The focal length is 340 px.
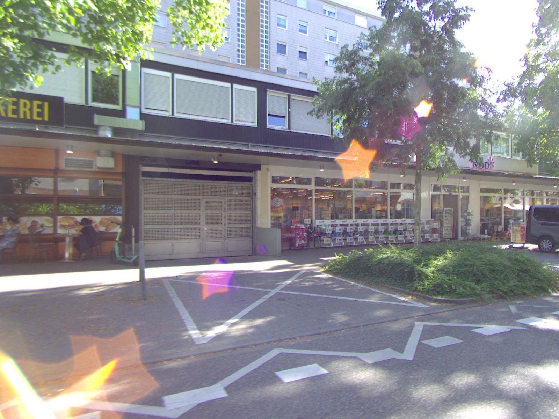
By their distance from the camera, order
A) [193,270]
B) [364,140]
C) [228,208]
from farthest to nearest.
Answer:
[228,208]
[364,140]
[193,270]

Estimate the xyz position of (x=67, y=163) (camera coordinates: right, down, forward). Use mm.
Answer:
(-6908, -1434, 11772)

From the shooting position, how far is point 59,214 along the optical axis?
11.4m

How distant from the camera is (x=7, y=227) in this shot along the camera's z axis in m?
10.3

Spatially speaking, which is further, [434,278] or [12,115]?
[12,115]

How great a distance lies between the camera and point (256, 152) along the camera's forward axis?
12240mm

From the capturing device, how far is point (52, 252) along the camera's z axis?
37.7 ft

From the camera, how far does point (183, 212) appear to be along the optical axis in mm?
13605

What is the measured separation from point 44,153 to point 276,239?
792 cm

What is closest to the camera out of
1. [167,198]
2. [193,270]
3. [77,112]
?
[193,270]

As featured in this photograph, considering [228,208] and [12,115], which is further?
[228,208]

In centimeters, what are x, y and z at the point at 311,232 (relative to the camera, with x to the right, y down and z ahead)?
(136, 95, 1461)

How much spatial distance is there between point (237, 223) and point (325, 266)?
5840 millimetres

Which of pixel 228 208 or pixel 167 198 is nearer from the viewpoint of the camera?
pixel 167 198

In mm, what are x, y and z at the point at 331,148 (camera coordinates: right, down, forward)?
(2417, -2736, 15931)

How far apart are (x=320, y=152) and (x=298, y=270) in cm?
782

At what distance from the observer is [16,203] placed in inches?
514

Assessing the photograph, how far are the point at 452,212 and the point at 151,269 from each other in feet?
59.5

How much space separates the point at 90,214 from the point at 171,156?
3.26 metres

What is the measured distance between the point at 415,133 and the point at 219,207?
27.4 ft

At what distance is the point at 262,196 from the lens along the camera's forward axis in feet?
47.6

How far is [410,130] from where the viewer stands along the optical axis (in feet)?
28.1

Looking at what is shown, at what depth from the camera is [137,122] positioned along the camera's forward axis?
11997 millimetres
